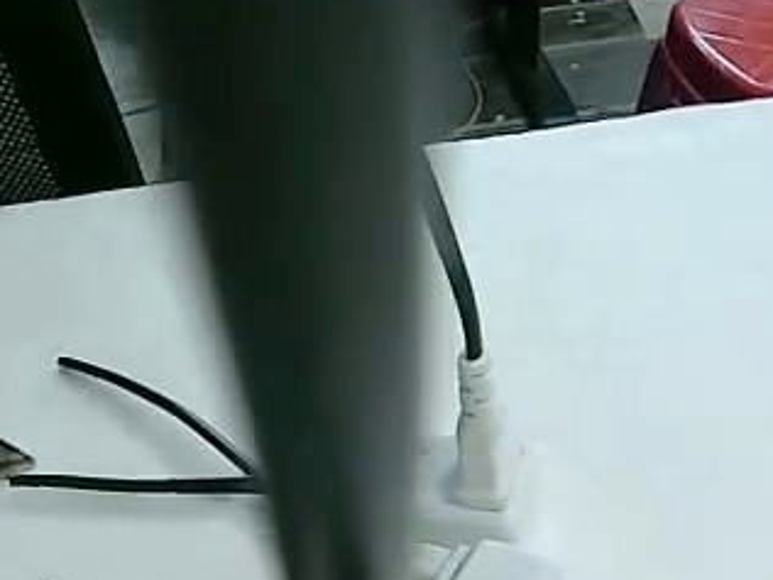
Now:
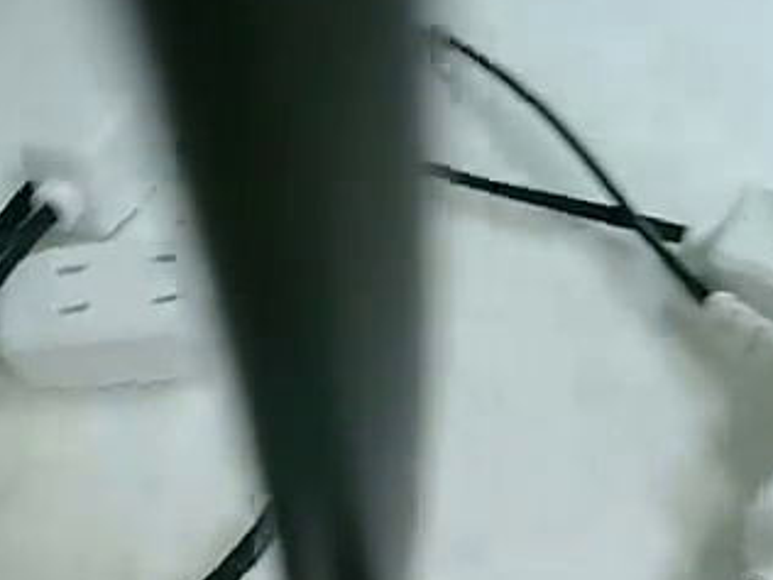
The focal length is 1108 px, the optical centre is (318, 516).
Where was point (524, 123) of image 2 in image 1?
[168, 426]
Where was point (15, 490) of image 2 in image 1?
out of view
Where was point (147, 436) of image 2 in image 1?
out of view
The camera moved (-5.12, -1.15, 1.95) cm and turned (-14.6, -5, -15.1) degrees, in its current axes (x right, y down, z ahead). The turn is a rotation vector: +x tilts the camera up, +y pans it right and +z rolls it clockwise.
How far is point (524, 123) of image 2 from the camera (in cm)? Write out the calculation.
Same point in image 1: (168, 426)
Lens distortion: small
Corrected for the turn = (168, 426) rotated by (14.6, 5, 15.1) degrees = (328, 108)
Disparity in x = 328 - 524 = -196 px
Pixels from centre = 328 - 318 = 10 px
Depth = (focal length × move right - pixels from centre × move ahead) / disparity = (1108 × (-5.12) - 10 × 1.95) / (-196) = (-5672.96 - 19.5) / (-196) = -5692.46 / (-196) = 29.0 cm
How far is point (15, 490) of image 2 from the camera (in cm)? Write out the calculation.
Same point in image 1: out of view, so can't triangulate
Depth by eye ≈ 25.2 cm
